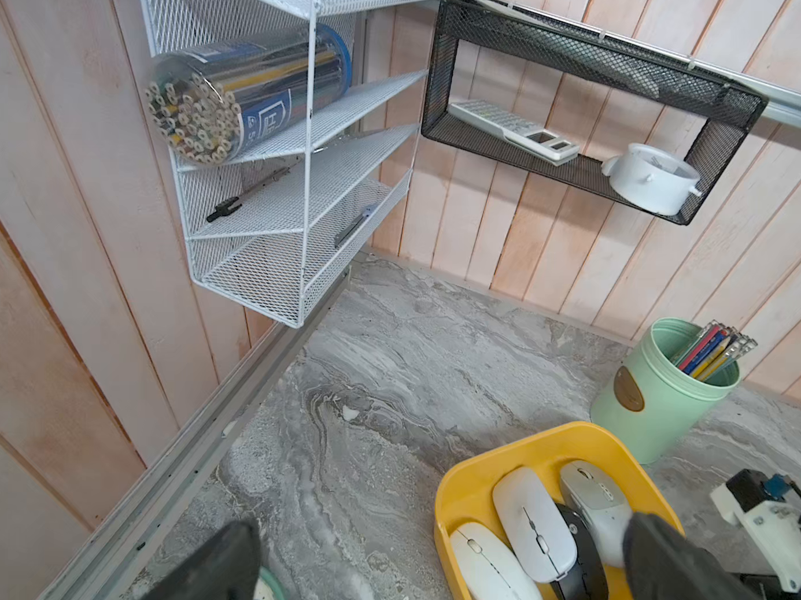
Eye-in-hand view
The gripper tips — how far from the black mouse at (581, 589) in meters? Round it. Reply in plain English.
Answer: 0.36 m, roughly.
Please say if the storage box at (577, 440) is on the left or right of the tool. Reply in plain English.
Answer: My answer: right.
If the gripper were to line up with the white mouse at (535, 527), would it shift left or right? Reply in plain English.
Answer: From what I can see, right.
In the direction the gripper is pointing, how far off is the white mouse at (535, 527) in meters? Round it. Reply in plain English.
Answer: Around 0.18 m forward.
If I'm looking through this camera, how far away is the storage box at (577, 440) in meters? Round it. Reply in plain English.
Answer: Estimated at 0.46 m.
